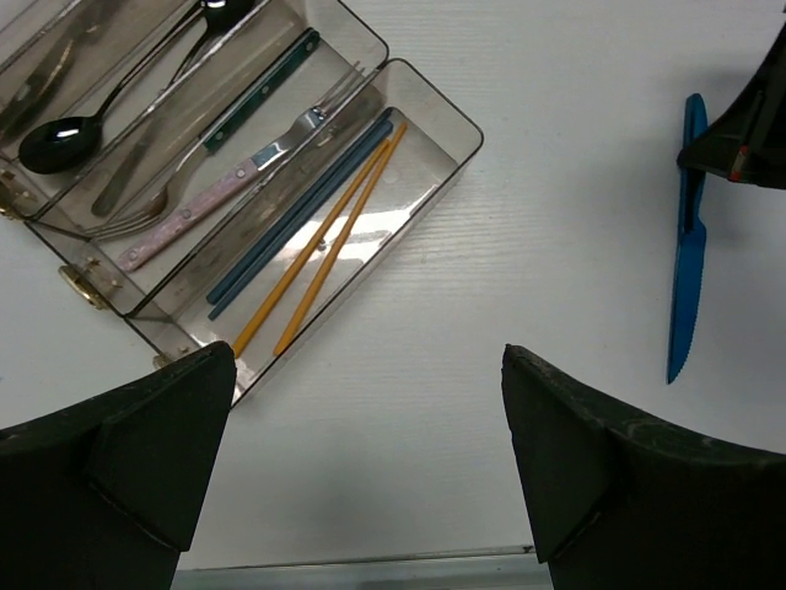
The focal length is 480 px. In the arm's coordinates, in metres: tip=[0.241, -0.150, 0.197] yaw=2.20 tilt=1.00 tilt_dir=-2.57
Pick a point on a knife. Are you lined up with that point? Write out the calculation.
Knife: at (688, 246)
Spot straight below the gripper: (357, 354)
Gap right in the image ≈ 0.241 m
Gap up in the image ≈ 0.077 m
Image right, in the arm's axes = (cos(yaw), sin(yaw)) = (cos(2.20), sin(2.20)) = (-0.589, 0.808)
Image up, in the arm's axes = (-sin(yaw), cos(yaw)) = (-0.808, -0.589)
Move = gap right × image right + gap up × image up = 0.241 × (-0.589, 0.808) + 0.077 × (-0.808, -0.589) = (-0.204, 0.149) m
Goal = tip + move = (0.241, -0.150) + (-0.204, 0.149) = (0.037, -0.001) m
Distance to move = √((-0.204)² + 0.149²) = 0.253 m
Lined up (within 0.02 m)? 0.253 ≥ 0.02, so no
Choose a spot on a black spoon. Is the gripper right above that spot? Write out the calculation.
Black spoon: at (57, 140)
Spot straight below the gripper: (357, 354)
Gap right in the image ≈ -0.202 m
Gap up in the image ≈ 0.142 m
Image right, in the arm's axes = (cos(yaw), sin(yaw)) = (cos(2.20), sin(2.20)) = (-0.589, 0.808)
Image up, in the arm's axes = (-sin(yaw), cos(yaw)) = (-0.808, -0.589)
Move = gap right × image right + gap up × image up = -0.202 × (-0.589, 0.808) + 0.142 × (-0.808, -0.589) = (0.004, -0.247) m
Goal = tip + move = (0.241, -0.150) + (0.004, -0.247) = (0.245, -0.397) m
Distance to move = √(0.004² + (-0.247)²) = 0.247 m
Lined up (within 0.02 m)? 0.247 ≥ 0.02, so no
